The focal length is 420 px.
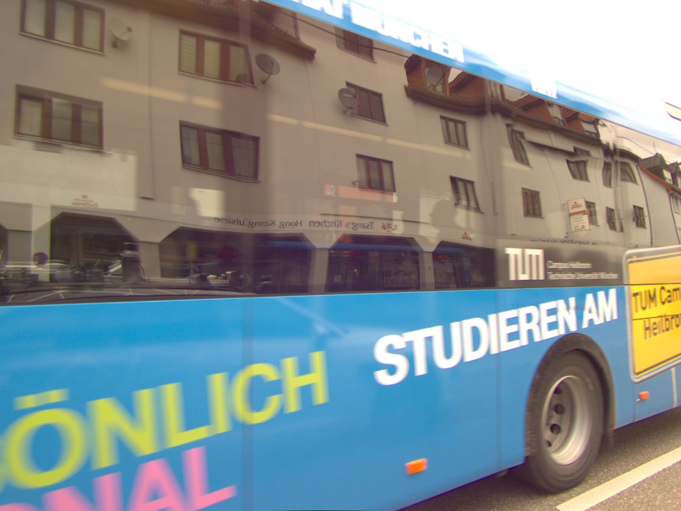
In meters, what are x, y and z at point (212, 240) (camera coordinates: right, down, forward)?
(-1.27, -0.14, 4.09)

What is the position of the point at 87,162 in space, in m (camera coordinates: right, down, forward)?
(-0.86, -0.30, 1.39)

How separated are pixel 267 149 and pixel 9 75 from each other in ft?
7.14

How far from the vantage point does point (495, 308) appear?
2571 mm

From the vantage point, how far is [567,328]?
301cm

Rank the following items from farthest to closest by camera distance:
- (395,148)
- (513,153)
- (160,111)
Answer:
(395,148)
(513,153)
(160,111)

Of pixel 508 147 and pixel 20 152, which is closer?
pixel 20 152

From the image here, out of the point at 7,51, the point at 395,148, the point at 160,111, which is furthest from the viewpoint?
the point at 395,148

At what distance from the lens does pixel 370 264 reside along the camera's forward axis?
2131mm

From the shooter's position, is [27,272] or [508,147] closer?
[27,272]

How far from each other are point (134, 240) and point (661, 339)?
170 inches

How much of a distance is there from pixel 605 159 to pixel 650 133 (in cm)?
166

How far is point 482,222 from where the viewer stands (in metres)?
3.94

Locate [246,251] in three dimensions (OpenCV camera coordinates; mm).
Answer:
(-768, -35, 3379)

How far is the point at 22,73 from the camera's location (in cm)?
133

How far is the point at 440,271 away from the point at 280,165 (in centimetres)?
186

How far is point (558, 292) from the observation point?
2942mm

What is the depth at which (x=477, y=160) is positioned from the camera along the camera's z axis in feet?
17.2

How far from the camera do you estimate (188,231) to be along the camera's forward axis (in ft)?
5.37

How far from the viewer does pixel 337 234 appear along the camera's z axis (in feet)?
10.6

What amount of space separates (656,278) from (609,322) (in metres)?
0.77

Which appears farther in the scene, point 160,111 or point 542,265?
point 542,265

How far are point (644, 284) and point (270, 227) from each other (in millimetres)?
3174
